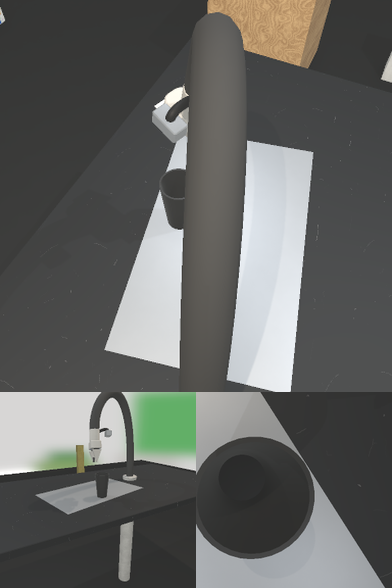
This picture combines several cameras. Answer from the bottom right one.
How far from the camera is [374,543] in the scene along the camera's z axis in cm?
31.8

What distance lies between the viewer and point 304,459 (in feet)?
0.946

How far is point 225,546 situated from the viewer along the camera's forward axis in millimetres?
170

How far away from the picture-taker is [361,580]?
0.319 m

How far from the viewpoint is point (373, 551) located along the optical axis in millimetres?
319

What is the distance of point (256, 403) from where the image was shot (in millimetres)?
270

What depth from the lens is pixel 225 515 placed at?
8.62 inches

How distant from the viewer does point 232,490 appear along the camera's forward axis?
0.894 ft

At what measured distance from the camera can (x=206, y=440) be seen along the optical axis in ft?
0.870
